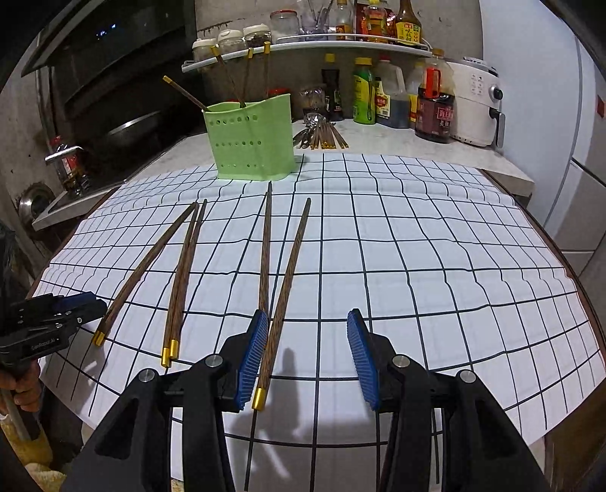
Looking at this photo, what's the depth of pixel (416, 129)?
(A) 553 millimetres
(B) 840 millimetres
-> (A) 553 millimetres
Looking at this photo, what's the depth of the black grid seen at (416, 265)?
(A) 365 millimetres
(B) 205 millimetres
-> (B) 205 millimetres
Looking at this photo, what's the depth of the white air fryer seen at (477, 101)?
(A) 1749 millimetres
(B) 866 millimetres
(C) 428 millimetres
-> (C) 428 millimetres
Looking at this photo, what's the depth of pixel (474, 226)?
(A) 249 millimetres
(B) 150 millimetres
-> (A) 249 millimetres
